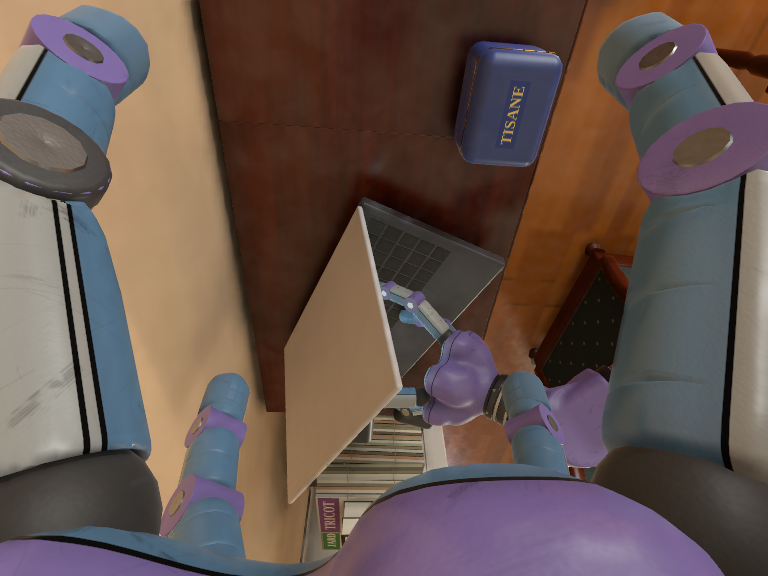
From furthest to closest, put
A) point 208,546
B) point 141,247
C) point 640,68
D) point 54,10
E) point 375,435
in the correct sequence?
point 375,435 → point 141,247 → point 54,10 → point 208,546 → point 640,68

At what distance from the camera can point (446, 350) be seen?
1.667 ft

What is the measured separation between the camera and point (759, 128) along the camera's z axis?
0.067m

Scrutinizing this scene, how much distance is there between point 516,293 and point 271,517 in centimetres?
140.0

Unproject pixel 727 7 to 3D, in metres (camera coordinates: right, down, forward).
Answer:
(1.070, -0.874, 1.275)

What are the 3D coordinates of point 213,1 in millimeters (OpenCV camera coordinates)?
(-189, -318, 454)

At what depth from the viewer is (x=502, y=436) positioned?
2.688 m

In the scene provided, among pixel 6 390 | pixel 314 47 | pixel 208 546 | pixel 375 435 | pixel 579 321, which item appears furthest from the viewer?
pixel 579 321

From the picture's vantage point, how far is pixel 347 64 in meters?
0.493

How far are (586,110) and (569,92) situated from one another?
0.319 feet

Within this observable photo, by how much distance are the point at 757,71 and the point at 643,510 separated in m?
1.578

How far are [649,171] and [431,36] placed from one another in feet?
1.581

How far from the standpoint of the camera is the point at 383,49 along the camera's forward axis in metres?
0.484

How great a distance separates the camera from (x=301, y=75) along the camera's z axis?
1.640 ft

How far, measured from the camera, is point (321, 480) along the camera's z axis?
105.9 centimetres

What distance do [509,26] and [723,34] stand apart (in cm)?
137.2

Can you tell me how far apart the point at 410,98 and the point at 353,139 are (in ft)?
0.295

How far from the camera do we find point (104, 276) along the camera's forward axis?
66 mm

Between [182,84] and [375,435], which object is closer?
[182,84]

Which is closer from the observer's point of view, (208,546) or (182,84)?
(208,546)

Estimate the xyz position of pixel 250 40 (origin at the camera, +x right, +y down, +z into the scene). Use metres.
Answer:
(-0.156, -0.288, 0.477)

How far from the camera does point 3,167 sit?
0.063m

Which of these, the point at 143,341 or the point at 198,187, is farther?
the point at 198,187
